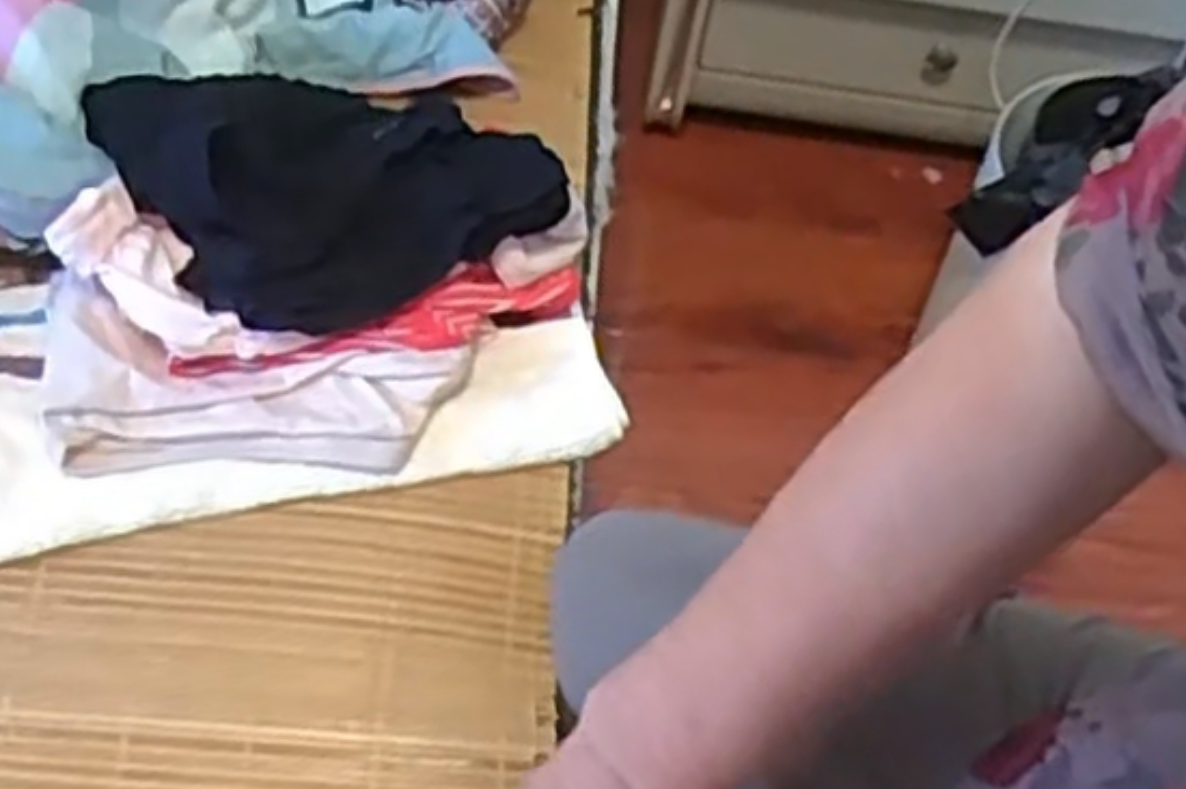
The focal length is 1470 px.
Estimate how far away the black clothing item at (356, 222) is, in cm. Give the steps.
Edge pixels: (91, 143), (572, 198)
Actual size: about 22.4 cm
Size in pixels = sqrt((572 - 91)^2 + (198 - 143)^2) = 484 px
Distance = focal length * actual size / size in pixels = 1470 * 22.4 / 484 = 68.0 cm
